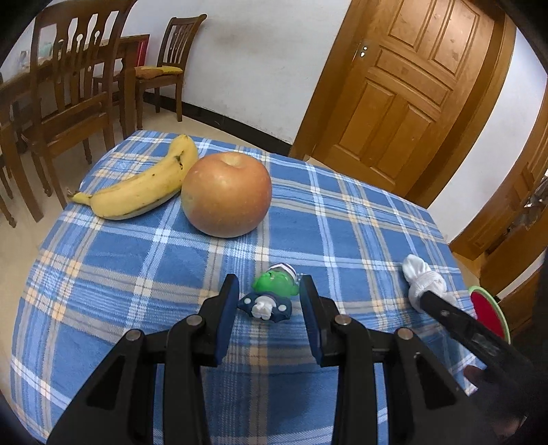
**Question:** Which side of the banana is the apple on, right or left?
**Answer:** Right.

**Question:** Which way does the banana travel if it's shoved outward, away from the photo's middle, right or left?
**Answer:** Left.

